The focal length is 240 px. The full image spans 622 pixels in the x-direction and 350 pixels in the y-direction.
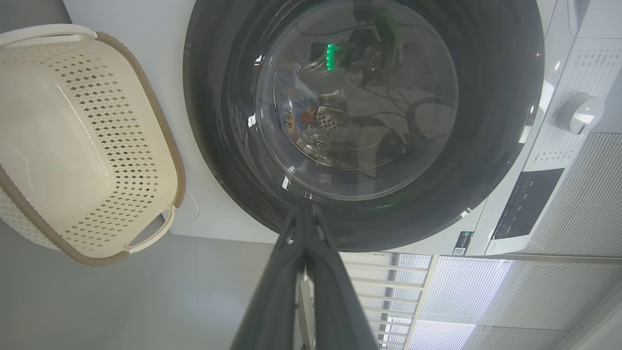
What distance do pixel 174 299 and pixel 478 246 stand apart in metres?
0.72

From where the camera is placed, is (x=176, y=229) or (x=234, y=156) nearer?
(x=234, y=156)

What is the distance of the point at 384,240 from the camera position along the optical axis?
39.2cm

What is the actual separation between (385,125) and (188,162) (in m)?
0.36

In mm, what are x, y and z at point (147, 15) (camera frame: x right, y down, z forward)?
(-233, -222, 320)

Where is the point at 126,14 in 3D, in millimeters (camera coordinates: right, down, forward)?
(-268, -229, 324)

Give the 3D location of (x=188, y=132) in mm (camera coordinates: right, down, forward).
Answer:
(-215, -68, 410)

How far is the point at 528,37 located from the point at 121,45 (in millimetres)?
508

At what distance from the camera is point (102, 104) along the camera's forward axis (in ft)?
1.24

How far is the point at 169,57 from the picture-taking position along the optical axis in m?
0.35

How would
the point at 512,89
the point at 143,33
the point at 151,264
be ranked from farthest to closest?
the point at 151,264 → the point at 143,33 → the point at 512,89

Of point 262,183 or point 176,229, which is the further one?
point 176,229

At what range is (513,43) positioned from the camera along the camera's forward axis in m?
0.25

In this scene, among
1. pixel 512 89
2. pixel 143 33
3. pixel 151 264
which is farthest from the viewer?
pixel 151 264

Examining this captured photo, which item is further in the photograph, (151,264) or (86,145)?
(151,264)

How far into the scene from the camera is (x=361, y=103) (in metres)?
0.34

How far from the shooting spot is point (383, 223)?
1.262 feet

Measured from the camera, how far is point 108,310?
42.5 cm

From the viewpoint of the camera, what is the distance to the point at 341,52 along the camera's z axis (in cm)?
31.7

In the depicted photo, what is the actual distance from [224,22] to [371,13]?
0.18 metres

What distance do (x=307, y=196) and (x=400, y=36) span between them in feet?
0.88

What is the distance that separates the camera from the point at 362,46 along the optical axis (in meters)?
0.31

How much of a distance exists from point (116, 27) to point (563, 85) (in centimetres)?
63.1
